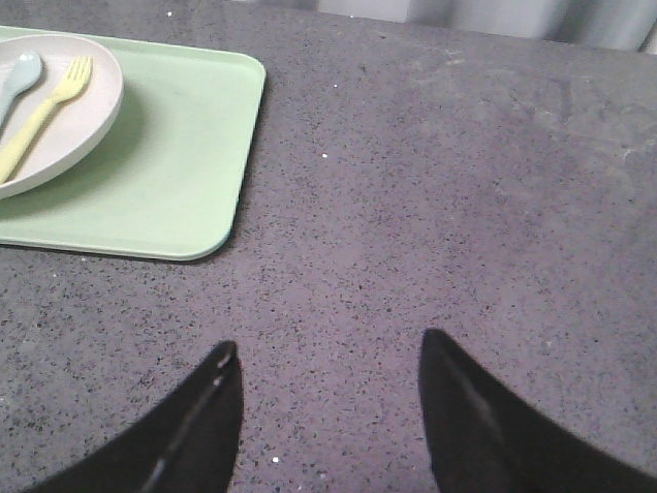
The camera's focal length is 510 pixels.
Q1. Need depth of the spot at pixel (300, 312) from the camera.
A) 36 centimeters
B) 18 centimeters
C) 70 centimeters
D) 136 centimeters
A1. A

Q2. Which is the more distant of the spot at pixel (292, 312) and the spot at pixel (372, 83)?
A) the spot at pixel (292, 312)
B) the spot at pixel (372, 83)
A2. B

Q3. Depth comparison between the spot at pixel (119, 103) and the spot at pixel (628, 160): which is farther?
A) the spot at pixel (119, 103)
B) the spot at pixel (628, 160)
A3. B

